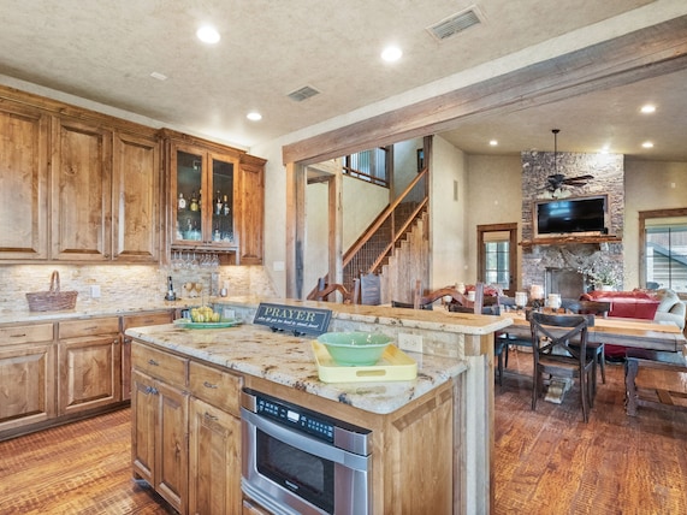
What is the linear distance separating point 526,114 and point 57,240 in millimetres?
6470

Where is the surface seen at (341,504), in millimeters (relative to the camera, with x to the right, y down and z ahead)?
(-9, 781, 1221)

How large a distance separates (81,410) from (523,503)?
3.37 m

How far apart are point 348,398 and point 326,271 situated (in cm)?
622

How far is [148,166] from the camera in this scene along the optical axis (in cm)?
392

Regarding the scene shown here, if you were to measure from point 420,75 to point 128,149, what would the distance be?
2.87 metres

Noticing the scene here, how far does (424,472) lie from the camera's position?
1.42 metres

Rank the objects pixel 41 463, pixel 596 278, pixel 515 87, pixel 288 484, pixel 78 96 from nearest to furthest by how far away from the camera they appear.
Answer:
pixel 288 484 < pixel 41 463 < pixel 515 87 < pixel 78 96 < pixel 596 278

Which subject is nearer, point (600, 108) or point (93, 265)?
point (93, 265)

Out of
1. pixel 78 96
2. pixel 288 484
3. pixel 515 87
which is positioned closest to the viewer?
pixel 288 484

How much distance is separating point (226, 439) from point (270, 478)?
0.29 m

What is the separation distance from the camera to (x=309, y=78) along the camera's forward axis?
3436 millimetres

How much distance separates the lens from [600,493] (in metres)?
2.36

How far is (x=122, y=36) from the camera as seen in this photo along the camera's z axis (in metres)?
2.72

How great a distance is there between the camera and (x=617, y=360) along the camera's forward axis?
17.7 ft

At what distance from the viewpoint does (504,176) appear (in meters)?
10.1

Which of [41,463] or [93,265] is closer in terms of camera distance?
[41,463]

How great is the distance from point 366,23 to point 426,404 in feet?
8.12

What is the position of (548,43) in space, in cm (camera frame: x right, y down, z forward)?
(148, -155, 288)

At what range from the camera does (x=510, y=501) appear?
2.27 meters

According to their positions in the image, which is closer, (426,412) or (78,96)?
(426,412)

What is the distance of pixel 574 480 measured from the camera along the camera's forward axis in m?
2.50

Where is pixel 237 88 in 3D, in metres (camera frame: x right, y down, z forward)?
(-1.00, -1.59, 3.60)
